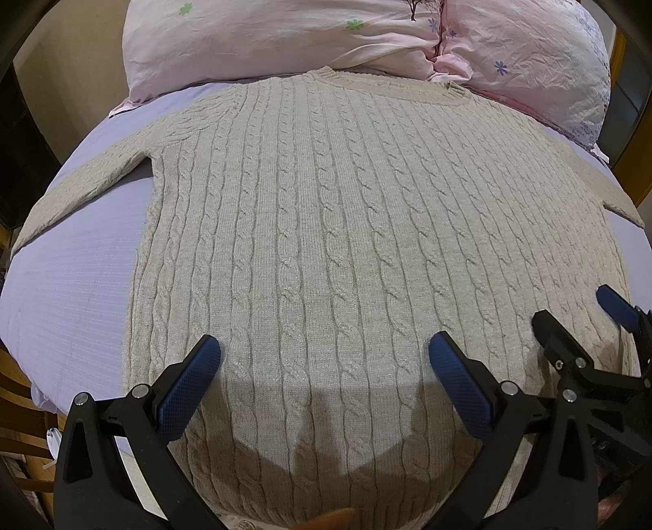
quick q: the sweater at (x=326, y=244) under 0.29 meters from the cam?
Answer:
yes
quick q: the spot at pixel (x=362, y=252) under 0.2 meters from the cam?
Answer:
yes
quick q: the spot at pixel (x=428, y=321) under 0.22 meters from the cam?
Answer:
yes
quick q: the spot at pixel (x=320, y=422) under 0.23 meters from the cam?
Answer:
yes
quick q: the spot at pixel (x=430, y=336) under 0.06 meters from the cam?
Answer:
no
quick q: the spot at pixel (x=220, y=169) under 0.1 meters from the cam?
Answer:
no
